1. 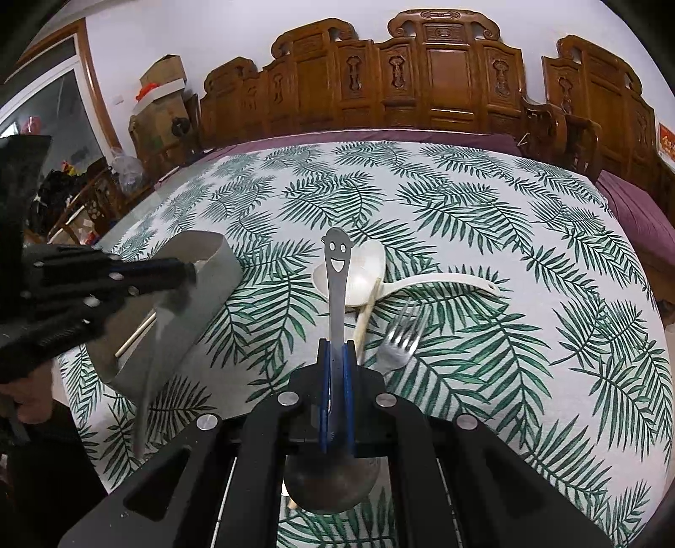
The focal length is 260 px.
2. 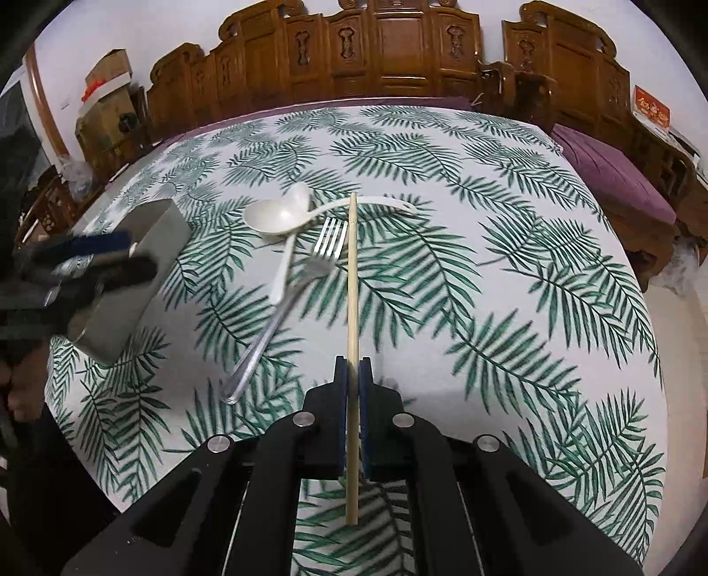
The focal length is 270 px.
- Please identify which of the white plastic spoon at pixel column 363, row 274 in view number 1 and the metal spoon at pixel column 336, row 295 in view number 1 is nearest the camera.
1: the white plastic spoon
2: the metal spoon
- 2
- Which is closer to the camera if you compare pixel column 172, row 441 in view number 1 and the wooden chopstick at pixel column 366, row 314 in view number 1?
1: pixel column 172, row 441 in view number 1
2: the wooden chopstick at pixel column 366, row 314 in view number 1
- 1
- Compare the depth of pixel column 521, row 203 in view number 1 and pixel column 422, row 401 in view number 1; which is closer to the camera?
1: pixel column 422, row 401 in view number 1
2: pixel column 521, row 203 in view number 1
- 1
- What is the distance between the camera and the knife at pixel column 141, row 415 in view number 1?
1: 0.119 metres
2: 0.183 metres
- 2
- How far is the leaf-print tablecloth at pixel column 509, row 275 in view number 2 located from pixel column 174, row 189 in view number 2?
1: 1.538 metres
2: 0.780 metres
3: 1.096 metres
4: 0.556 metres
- 4
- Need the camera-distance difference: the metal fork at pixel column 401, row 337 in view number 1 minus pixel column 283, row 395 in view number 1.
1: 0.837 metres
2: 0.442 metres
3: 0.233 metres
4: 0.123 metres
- 4
